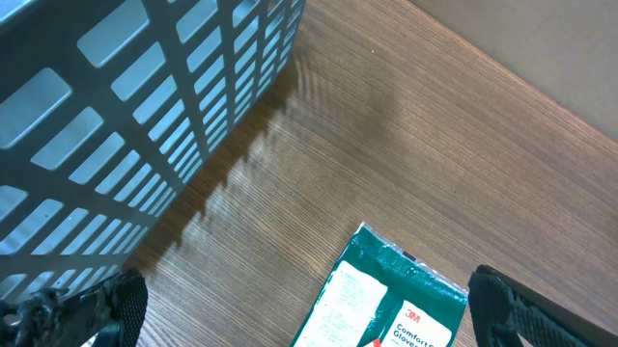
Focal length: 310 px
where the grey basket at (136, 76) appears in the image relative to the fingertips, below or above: above
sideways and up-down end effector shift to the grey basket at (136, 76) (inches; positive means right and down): [-3, -2]
